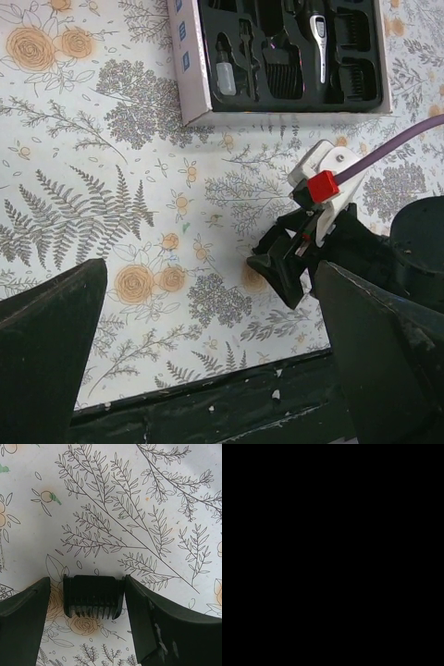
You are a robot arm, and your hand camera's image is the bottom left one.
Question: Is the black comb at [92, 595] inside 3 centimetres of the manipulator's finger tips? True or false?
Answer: True

